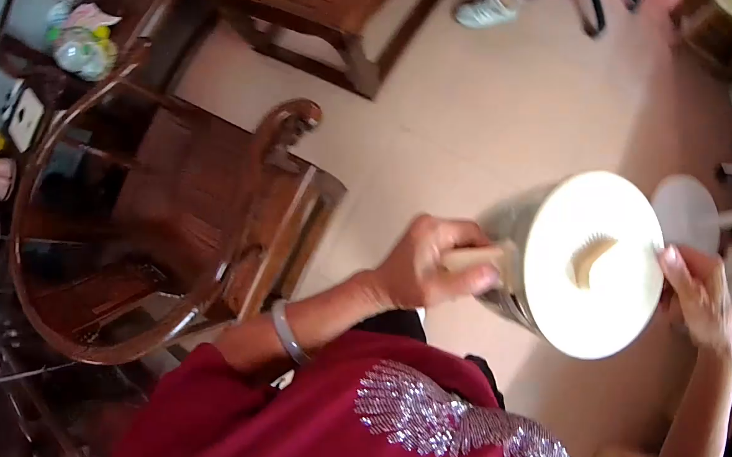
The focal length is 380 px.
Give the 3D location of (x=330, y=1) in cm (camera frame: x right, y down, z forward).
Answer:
(-11.2, -62.7, 91.9)

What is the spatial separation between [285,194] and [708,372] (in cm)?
89.4

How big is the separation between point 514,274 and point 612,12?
5.171 ft

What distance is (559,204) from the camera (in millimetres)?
260

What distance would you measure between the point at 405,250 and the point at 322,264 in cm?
101.3

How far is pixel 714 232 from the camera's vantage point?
1.063m

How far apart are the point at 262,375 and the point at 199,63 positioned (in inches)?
62.98

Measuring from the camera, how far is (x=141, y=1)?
1.236 meters

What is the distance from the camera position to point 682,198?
3.713 feet

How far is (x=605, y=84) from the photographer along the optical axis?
1213 mm

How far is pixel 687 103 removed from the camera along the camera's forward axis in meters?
1.125

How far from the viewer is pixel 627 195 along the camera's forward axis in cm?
26.6

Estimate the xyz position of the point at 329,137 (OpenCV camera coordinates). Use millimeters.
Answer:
(-134, -323, 1336)

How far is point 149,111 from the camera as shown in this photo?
42.08 inches

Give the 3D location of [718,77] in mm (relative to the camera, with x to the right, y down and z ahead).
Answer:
(1538, -688, 1039)

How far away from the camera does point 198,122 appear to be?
1069 millimetres
